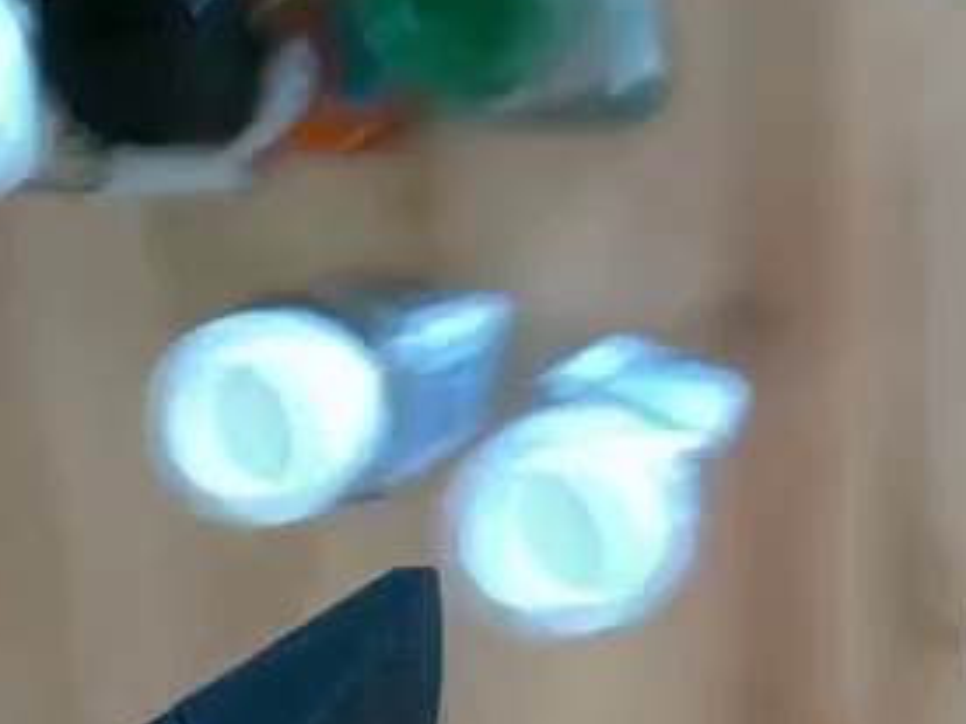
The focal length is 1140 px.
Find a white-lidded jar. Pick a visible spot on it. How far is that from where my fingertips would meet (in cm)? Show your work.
Where the fingertips would meet: pixel (710, 616), depth ~ 10.9 cm
White-lidded jar: pixel (575, 498), depth ~ 21.9 cm
Forward = object depth - fingertip depth = 21.9 - 10.9 = 11.0 cm
Right of the fingertips ~ -1.5 cm
Down from the fingertips ~ -0.4 cm
Total distance = sqrt(forward**2 + right**2 + down**2) = sqrt(11.0**2 + (-1.5)**2 + (-0.4)**2) = 11.1 cm
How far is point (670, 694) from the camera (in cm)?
34.5
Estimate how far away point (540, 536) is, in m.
0.22
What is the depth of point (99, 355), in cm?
35.8
